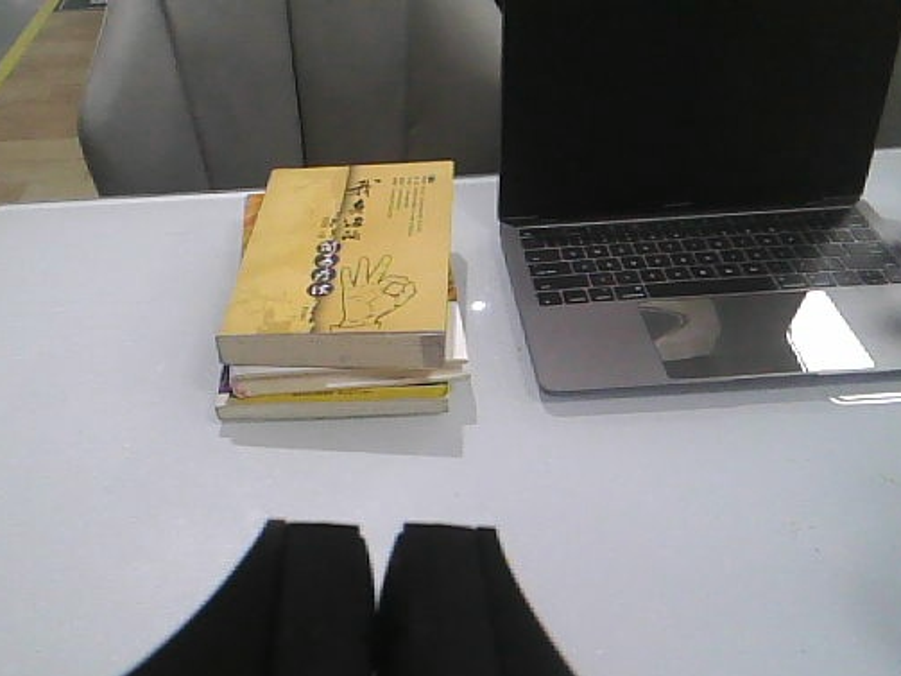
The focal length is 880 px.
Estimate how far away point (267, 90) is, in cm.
102.0
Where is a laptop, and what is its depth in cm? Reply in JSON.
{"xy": [692, 237], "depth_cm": 69.9}
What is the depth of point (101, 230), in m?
0.766
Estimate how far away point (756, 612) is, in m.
0.460
